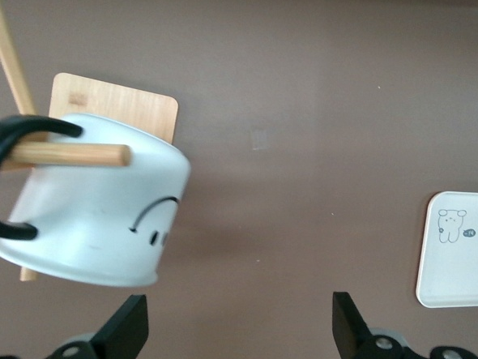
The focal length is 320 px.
Question: Do I correct left or right to get aligned with the black handle at (17, 126)?
Answer: left

Question: Straight-line distance, gripper fingertips to the cup at (92, 224) in centimetres? No need to be exact.
Answer: about 13 cm

Question: In gripper-forward terms, how far away is the black handle at (17, 126) from the tips in centimetres? No need to be exact.
Answer: about 2 cm

Question: how much up/down does the arm need to go, in the gripper's own frame, to face the black handle at (17, 126) straight on
Report lengths in centimetres. No need to be exact.
Answer: up 9 cm

